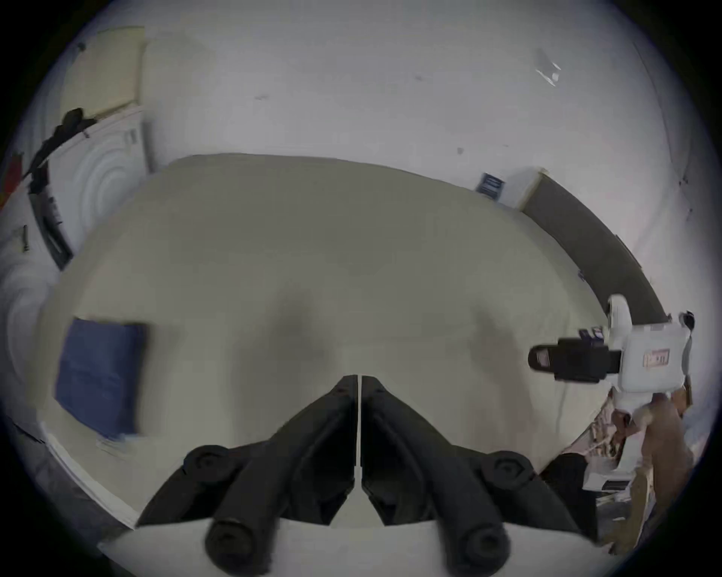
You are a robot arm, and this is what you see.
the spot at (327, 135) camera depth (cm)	78.1
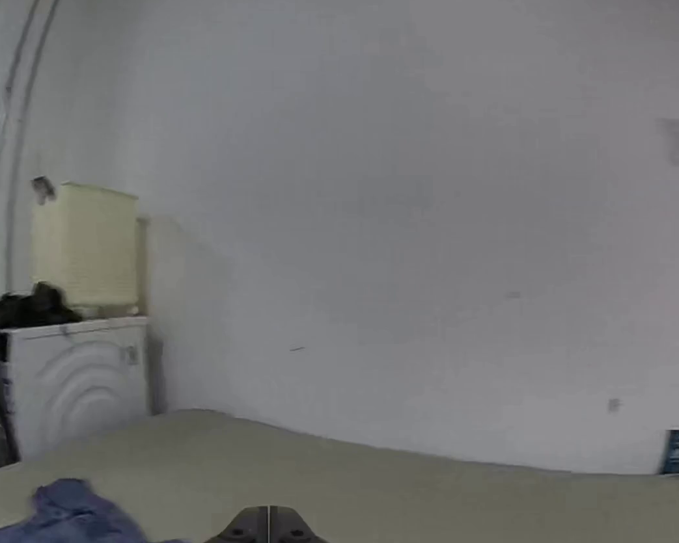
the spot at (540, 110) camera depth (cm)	97.1
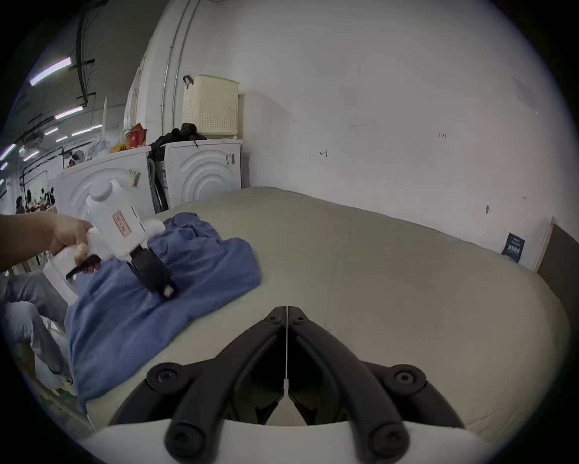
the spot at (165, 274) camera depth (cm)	23.3
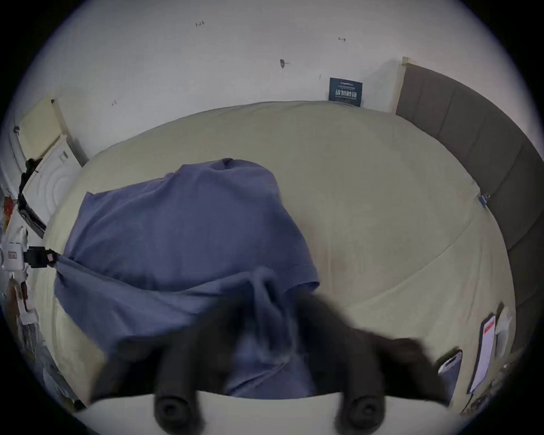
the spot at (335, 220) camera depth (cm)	20.3
